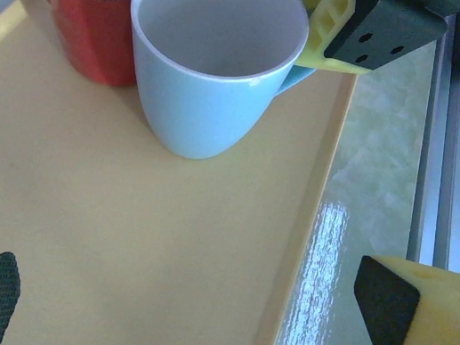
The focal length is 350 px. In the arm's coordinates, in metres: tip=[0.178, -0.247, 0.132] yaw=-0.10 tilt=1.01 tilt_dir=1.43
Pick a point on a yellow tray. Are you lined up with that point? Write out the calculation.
Yellow tray: pixel (150, 251)
Spot straight below the gripper: (170, 292)
Error right in the picture ≈ -0.012 m
Error up in the picture ≈ 0.023 m
Picture right, in the arm's axes = (cos(yaw), sin(yaw)) = (cos(-0.10), sin(-0.10)) = (0.995, -0.100)
Picture up, in the arm's axes = (-sin(yaw), cos(yaw)) = (0.100, 0.995)
Move = error right × picture right + error up × picture up = -0.012 × (0.995, -0.100) + 0.023 × (0.100, 0.995) = (-0.010, 0.024) m
Goal = tip + move = (0.178, -0.247) + (-0.010, 0.024) = (0.168, -0.223) m
Length of the move = √((-0.010)² + 0.024²) = 0.026 m
Lined up (within 0.02 m)? 0.026 ≥ 0.02, so no
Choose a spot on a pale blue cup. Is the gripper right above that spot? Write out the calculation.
Pale blue cup: pixel (220, 25)
Spot straight below the gripper: (170, 292)
Error right in the picture ≈ 0.021 m
Error up in the picture ≈ 0.138 m
Picture right, in the arm's axes = (cos(yaw), sin(yaw)) = (cos(-0.10), sin(-0.10)) = (0.995, -0.100)
Picture up, in the arm's axes = (-sin(yaw), cos(yaw)) = (0.100, 0.995)
Move = error right × picture right + error up × picture up = 0.021 × (0.995, -0.100) + 0.138 × (0.100, 0.995) = (0.035, 0.135) m
Goal = tip + move = (0.178, -0.247) + (0.035, 0.135) = (0.213, -0.112) m
Length of the move = √(0.035² + 0.135²) = 0.139 m
Lined up (within 0.02 m)? 0.139 ≥ 0.02, so no
